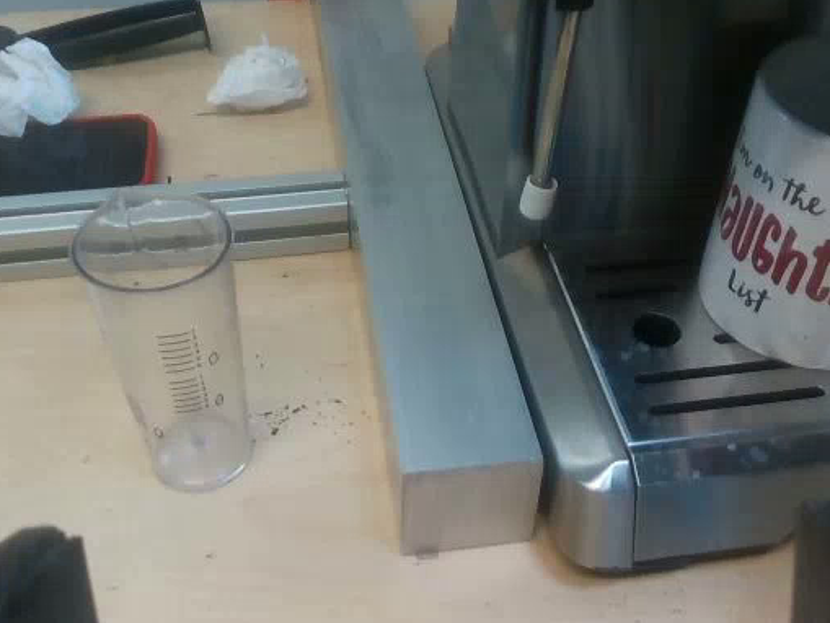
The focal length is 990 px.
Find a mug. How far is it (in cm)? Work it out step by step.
Pixel: (811, 273)
Opposite edges: (810, 38), (810, 367)
Size in pixels = 367 - 38 = 329 px
Real size ≈ 11.6 cm
Distance = focal length × real size / size in pixels = 990 × 11.6 / 329 = 34.9 cm
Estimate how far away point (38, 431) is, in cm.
41.1
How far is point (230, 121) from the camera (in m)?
0.568
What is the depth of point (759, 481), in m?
0.342
